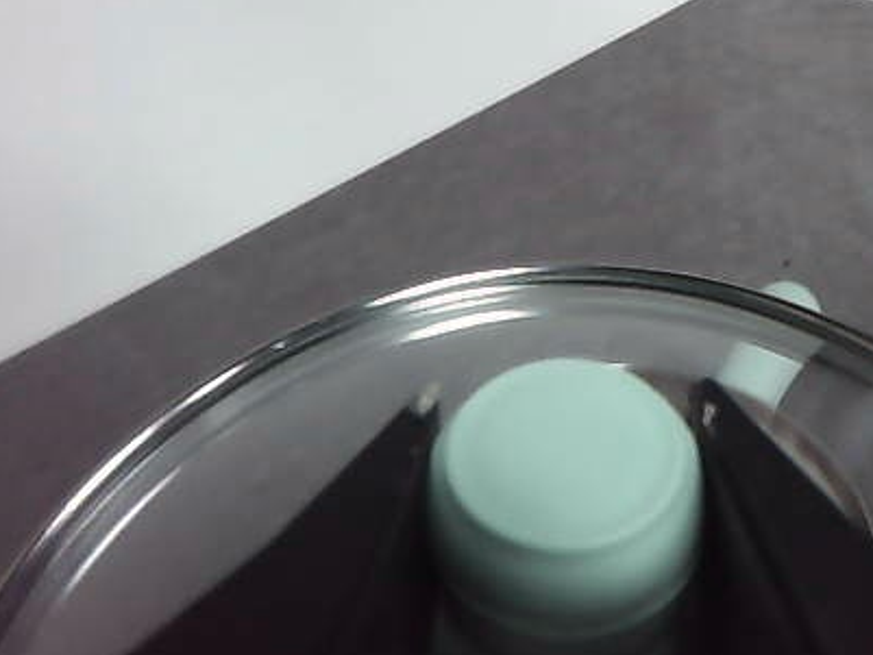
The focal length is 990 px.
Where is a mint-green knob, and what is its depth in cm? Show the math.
Position in the image: (564, 503)
Edge pixels: (564, 360), (564, 636)
Apparent size = 636 − 360 = 276 px
True size ≈ 2.9 cm
Distance from the camera = focal length × true size ÷ apparent size = 990 × 2.9 ÷ 276 = 10.4 cm
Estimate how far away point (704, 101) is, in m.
0.819
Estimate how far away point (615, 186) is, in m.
0.730
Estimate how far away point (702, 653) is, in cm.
10.3
